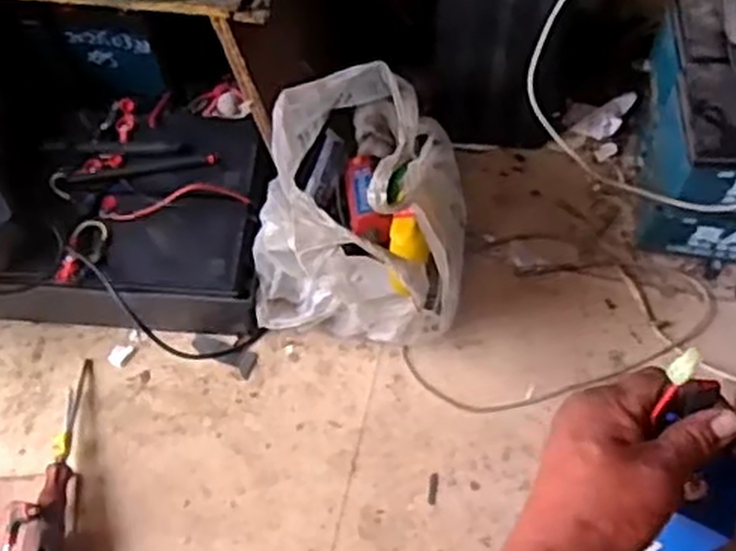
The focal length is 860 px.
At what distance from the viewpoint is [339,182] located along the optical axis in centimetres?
90.9

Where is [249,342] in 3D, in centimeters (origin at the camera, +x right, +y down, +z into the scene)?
(-12.2, 6.9, 86.9)

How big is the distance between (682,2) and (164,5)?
48.2 cm

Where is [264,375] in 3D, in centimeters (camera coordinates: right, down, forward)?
(-10.5, 10.1, 85.4)

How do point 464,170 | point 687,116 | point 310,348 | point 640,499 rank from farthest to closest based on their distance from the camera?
point 464,170 > point 310,348 > point 687,116 > point 640,499

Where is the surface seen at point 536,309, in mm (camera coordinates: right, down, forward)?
(172, 36, 883)

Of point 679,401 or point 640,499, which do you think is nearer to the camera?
point 640,499

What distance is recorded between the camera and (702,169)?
0.771 meters

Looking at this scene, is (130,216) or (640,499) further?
(130,216)

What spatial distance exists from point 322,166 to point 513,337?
10.56 inches

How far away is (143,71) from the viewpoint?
885mm

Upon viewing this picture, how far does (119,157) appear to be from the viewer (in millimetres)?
869

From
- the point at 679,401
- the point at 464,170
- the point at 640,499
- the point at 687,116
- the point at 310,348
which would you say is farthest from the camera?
the point at 464,170

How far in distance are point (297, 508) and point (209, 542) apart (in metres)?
0.086

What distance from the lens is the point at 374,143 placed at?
0.892 meters

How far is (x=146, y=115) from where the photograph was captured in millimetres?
890

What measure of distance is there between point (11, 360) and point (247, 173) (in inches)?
12.29

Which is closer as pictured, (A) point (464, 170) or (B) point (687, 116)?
(B) point (687, 116)

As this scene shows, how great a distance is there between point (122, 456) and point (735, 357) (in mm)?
610

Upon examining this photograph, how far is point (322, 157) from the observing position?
0.916 meters

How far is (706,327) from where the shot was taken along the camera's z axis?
2.873 feet

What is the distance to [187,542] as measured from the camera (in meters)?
0.773

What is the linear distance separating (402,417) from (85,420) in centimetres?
31.3
